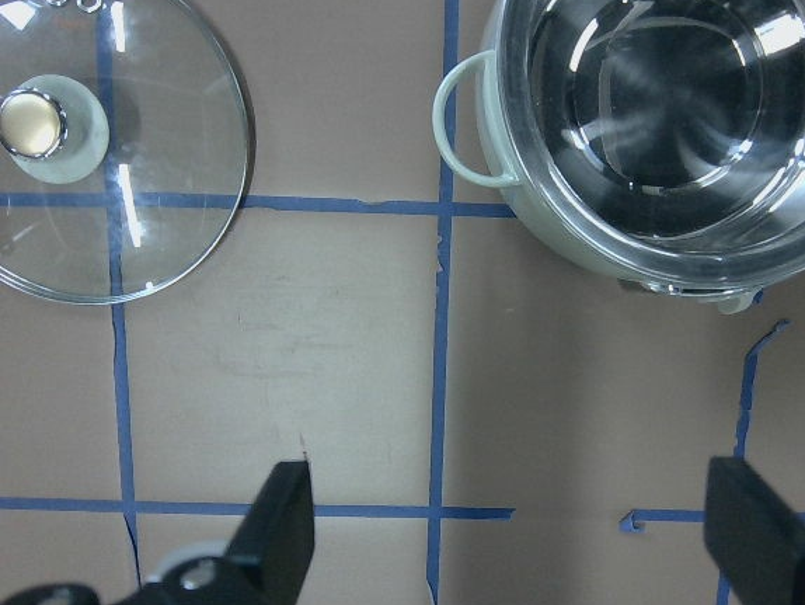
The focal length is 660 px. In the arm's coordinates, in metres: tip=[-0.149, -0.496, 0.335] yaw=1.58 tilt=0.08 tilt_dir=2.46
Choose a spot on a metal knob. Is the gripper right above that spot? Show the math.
Metal knob: pixel (32, 117)
Going straight down, the gripper lands at: (463, 304)
Error right in the image ≈ -0.259 m
Error up in the image ≈ 0.127 m
Image right, in the arm's axes = (cos(yaw), sin(yaw)) = (cos(1.58), sin(1.58)) = (-0.009, 1.000)
Image up, in the arm's axes = (-sin(yaw), cos(yaw)) = (-1.000, -0.009)
Move = error right × image right + error up × image up = -0.259 × (-0.009, 1.000) + 0.127 × (-1.000, -0.009) = (-0.125, -0.260) m
New position = tip + move = (-0.149, -0.496) + (-0.125, -0.260) = (-0.274, -0.756) m
Distance to move = √((-0.125)² + (-0.260)²) = 0.288 m
Lined up (within 0.02 m)? 0.288 ≥ 0.02, so no
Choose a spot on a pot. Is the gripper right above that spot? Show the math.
Pot: pixel (690, 138)
Going straight down, the gripper lands at: (463, 304)
Error right in the image ≈ 0.148 m
Error up in the image ≈ 0.112 m
Image right, in the arm's axes = (cos(yaw), sin(yaw)) = (cos(1.58), sin(1.58)) = (-0.009, 1.000)
Image up, in the arm's axes = (-sin(yaw), cos(yaw)) = (-1.000, -0.009)
Move = error right × image right + error up × image up = 0.148 × (-0.009, 1.000) + 0.112 × (-1.000, -0.009) = (-0.113, 0.147) m
New position = tip + move = (-0.149, -0.496) + (-0.113, 0.147) = (-0.262, -0.349) m
Distance to move = √((-0.113)² + 0.147²) = 0.185 m
Lined up (within 0.02 m)? 0.185 ≥ 0.02, so no
